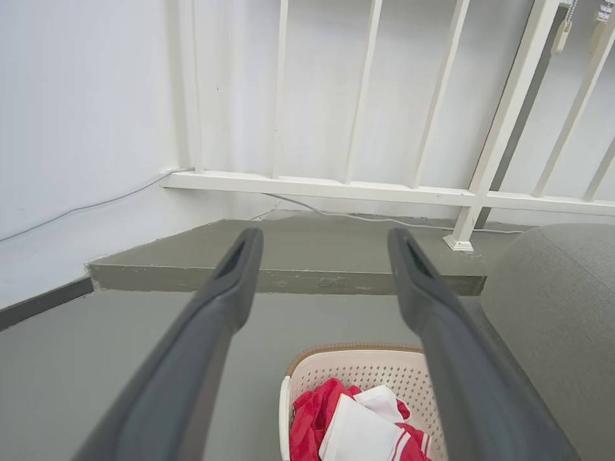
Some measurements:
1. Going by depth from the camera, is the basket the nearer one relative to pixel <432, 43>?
Yes.
